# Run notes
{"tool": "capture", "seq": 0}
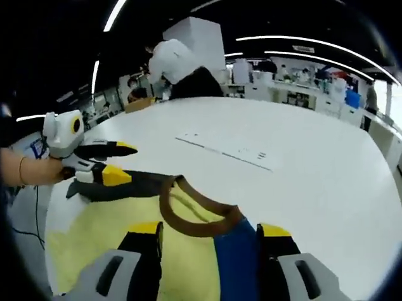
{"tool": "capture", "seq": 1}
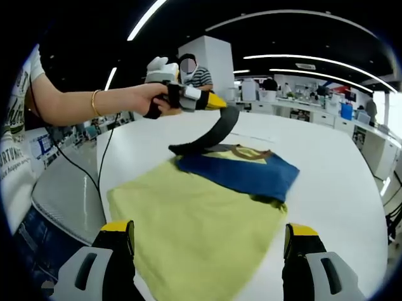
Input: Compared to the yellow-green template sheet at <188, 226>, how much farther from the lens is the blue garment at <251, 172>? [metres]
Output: 0.105
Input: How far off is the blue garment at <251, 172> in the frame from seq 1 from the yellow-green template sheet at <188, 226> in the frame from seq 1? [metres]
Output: 0.189
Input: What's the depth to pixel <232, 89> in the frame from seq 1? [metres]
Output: 2.594
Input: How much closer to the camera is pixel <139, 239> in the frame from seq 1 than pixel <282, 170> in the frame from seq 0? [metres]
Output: 0.045
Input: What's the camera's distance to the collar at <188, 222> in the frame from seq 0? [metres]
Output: 0.155
